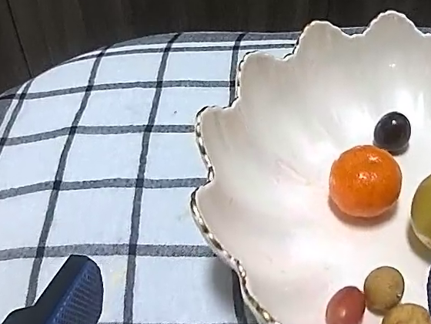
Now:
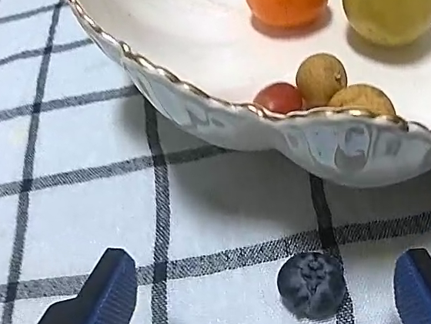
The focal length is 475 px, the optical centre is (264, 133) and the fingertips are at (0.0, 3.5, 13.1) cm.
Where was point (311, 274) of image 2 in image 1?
out of view
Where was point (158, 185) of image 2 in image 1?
out of view
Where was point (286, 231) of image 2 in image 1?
out of view
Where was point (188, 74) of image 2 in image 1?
[275, 260]
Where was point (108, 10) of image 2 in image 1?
[214, 201]
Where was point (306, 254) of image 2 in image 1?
out of view
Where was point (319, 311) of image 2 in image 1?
out of view
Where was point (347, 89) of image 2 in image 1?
[403, 307]
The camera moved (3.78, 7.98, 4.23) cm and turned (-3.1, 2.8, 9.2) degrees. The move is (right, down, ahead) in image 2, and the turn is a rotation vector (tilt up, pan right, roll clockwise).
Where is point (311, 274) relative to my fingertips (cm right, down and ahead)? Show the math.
In image 1: out of view, so can't triangulate
Estimated depth ≈ 14.3 cm
Right of the camera ≈ 1.5 cm
Down from the camera ≈ 4.4 cm
From the fingertips = (right, down, depth) − fingertips = (1.5, 4.4, 14.3) − (0.0, 3.5, 13.1) = (1.5, 0.9, 1.2) cm
Is that point where the fingertips would close? maybe
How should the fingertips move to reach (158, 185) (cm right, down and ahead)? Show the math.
In image 1: out of view, so can't triangulate
Estimated depth ≈ 18.7 cm
Right of the camera = (x − centre x) × depth ÷ focal length = (158 − 264) × 18.7 ÷ 475 = -4.2 cm
Down from the camera = (y − centre y) × depth ÷ focal length = (185 − 133) × 18.7 ÷ 475 = 2.0 cm
From the fingertips = (right, down, depth) − fingertips = (-4.2, 2.0, 18.7) − (0.0, 3.5, 13.1) = (-4.2, -1.5, 5.6) cm
Is that point where the fingertips would close? no
